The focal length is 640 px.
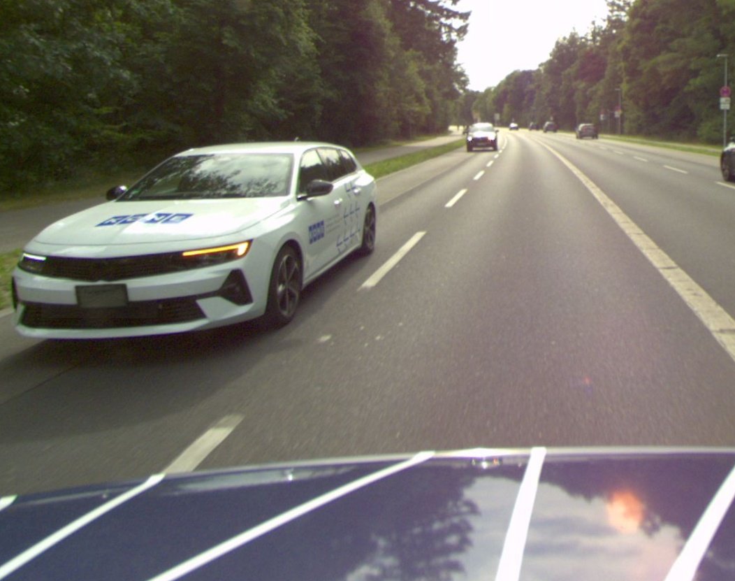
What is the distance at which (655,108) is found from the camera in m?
52.7

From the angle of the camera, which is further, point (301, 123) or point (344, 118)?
point (344, 118)

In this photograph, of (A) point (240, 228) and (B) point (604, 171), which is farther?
(B) point (604, 171)

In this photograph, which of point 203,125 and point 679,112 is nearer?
point 203,125

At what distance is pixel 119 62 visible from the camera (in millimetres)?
16775

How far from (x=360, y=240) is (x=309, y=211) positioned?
1.70 meters

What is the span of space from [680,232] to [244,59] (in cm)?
1722

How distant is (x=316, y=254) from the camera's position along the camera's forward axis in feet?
20.3

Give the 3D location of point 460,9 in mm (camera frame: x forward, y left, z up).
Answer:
(58627, -8481, 26985)

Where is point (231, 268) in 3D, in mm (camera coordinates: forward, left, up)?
(4919, 886, 189)

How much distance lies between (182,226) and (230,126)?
1928 cm

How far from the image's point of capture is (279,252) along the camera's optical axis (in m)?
5.40

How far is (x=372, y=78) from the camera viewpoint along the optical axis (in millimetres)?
35610

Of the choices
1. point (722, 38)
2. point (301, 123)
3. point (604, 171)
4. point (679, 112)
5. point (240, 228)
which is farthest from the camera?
point (679, 112)

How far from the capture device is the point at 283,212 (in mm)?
5861

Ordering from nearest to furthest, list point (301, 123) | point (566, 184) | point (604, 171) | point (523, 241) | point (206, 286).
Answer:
1. point (206, 286)
2. point (523, 241)
3. point (566, 184)
4. point (604, 171)
5. point (301, 123)

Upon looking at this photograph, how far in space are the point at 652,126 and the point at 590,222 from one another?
196 feet

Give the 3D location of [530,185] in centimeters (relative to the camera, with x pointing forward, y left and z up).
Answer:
(1594, -414, 255)

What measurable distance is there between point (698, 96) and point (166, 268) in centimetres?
4806

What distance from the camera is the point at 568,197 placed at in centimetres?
1308

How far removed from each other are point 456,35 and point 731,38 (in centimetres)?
2548

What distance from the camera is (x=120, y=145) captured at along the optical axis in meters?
28.6

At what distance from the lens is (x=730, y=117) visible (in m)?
37.4
